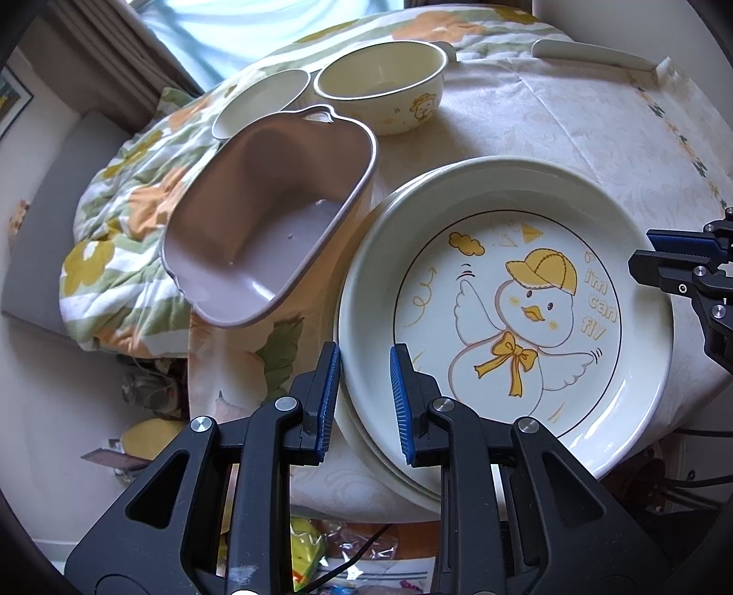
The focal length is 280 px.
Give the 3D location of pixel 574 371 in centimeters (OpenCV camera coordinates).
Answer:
(9.6, 4.2, 10.1)

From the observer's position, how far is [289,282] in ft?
0.406

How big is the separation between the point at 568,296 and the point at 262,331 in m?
0.192

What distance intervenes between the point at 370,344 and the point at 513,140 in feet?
0.645

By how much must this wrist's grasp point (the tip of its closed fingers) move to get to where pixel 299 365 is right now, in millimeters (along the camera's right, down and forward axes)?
(-43, 20, 43)

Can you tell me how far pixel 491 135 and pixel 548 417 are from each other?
0.679ft

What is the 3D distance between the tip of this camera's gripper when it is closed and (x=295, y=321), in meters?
0.073

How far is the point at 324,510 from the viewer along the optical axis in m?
0.133

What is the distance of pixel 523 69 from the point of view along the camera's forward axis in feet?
0.696

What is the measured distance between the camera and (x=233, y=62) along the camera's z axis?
3.155 ft

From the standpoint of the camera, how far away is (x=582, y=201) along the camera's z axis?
116 millimetres

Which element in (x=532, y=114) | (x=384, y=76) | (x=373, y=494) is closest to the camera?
(x=373, y=494)

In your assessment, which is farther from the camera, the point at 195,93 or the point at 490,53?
the point at 195,93

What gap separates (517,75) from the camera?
0.213 metres

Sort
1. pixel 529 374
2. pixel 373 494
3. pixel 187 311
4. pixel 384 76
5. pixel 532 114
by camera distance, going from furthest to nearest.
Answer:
pixel 187 311 → pixel 384 76 → pixel 532 114 → pixel 373 494 → pixel 529 374

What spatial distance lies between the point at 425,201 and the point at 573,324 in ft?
0.314

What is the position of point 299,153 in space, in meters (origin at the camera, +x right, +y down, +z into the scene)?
(-0.054, -0.102, 0.204)

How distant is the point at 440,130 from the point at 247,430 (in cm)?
24.2

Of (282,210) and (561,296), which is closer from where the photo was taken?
(561,296)

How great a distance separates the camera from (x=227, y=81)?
76.4 centimetres

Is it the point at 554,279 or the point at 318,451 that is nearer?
the point at 318,451

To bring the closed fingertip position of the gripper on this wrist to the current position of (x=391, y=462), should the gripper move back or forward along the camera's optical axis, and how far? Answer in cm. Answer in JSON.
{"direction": "back", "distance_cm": 4.0}

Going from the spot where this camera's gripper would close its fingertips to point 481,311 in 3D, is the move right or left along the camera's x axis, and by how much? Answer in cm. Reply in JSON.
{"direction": "right", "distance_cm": 5.5}

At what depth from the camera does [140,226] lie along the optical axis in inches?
23.52

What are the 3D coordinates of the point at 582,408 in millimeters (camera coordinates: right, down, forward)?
(98, 58, 91)

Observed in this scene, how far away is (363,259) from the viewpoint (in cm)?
12.4

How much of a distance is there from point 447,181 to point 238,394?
0.190 metres
